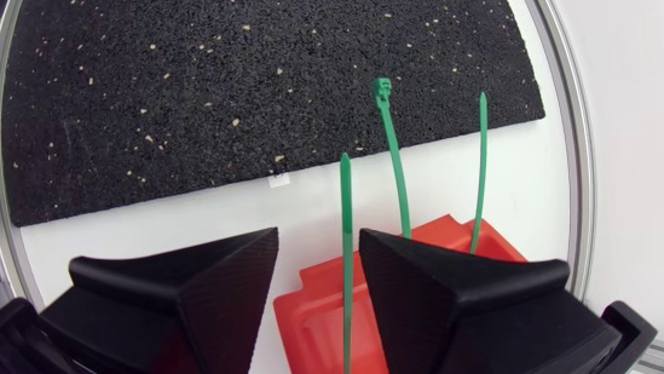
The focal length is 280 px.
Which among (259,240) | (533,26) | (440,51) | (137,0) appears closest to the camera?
(259,240)

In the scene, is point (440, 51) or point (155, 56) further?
point (440, 51)

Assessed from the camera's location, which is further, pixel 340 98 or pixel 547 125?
pixel 547 125

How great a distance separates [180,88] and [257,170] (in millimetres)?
79

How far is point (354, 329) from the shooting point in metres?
0.217

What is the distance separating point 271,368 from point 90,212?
0.196 meters

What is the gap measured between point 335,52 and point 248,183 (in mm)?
114

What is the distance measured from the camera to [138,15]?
0.469 ft

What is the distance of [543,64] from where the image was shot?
270 mm

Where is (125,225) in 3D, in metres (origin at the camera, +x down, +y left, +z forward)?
(0.033, 0.152, 0.161)

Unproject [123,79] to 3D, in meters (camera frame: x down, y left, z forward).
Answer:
(-0.075, 0.152, 0.146)

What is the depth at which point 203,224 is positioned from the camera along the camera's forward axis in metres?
0.179

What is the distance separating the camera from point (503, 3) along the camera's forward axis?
23.1 cm

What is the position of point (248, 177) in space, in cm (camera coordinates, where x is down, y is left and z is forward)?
(-0.6, 5.5, 17.6)

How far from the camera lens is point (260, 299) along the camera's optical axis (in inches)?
3.65

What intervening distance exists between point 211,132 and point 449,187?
198 millimetres

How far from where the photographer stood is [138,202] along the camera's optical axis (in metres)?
0.158

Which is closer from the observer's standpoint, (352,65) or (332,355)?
(352,65)

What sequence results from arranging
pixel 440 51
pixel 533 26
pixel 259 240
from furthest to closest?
pixel 533 26
pixel 440 51
pixel 259 240

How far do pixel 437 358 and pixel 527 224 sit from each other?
0.303m

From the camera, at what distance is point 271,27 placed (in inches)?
6.76

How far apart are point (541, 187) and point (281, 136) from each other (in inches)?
12.24

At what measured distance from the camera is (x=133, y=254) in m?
0.165
